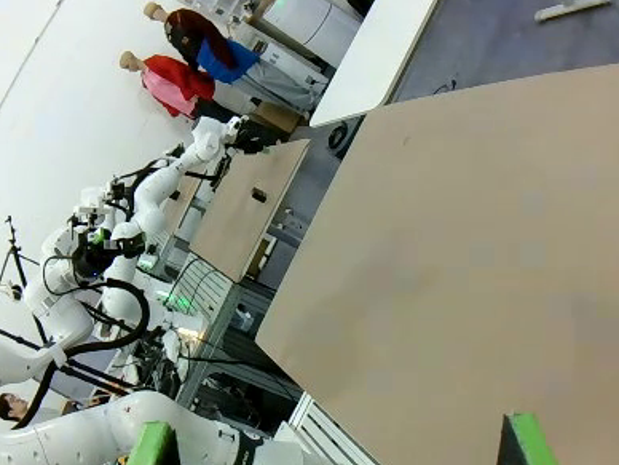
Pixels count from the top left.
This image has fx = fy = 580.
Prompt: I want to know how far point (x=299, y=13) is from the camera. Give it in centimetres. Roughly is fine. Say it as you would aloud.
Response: Four hundred twenty-one centimetres

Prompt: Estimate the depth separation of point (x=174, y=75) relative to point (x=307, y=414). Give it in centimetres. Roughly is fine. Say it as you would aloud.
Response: Three hundred forty-five centimetres

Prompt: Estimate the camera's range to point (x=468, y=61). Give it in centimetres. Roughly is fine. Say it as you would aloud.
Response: Two hundred eighty-nine centimetres

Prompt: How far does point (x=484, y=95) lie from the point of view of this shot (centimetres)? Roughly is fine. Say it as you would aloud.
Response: Ninety-one centimetres

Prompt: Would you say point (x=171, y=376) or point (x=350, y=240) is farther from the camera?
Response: Point (x=171, y=376)

